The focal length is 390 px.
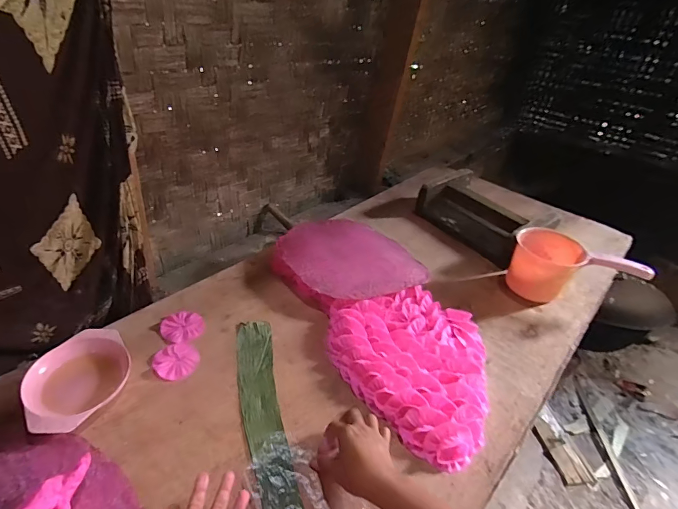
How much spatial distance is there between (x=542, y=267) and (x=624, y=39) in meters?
1.768

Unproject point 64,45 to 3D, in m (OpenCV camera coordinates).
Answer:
(-0.366, -0.277, 0.494)

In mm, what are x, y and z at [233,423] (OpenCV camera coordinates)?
(-164, 261, 594)

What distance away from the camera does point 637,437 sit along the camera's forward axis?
179.2 cm

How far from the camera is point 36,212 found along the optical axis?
55.2cm

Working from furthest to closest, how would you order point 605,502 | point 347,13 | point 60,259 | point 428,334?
point 605,502, point 347,13, point 428,334, point 60,259

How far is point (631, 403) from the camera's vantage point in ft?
6.375

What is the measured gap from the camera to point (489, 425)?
25.86 inches

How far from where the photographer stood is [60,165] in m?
0.549

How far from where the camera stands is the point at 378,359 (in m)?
0.687

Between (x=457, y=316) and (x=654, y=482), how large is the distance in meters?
1.478

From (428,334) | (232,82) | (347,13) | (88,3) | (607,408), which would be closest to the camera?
(88,3)

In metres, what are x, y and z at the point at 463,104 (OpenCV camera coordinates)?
(0.561, -0.681, 1.843)

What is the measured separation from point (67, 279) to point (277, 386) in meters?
0.403

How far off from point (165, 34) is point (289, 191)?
22.75 inches

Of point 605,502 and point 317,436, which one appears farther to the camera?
point 605,502

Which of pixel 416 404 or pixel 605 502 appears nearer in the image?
pixel 416 404

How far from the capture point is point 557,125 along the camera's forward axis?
92.27 inches

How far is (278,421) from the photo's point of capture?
1.983 ft

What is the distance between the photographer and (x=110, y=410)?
568 mm

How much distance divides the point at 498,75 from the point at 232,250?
150.0 centimetres

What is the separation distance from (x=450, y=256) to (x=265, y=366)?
0.591 metres

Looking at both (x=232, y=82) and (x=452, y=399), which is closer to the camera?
(x=452, y=399)
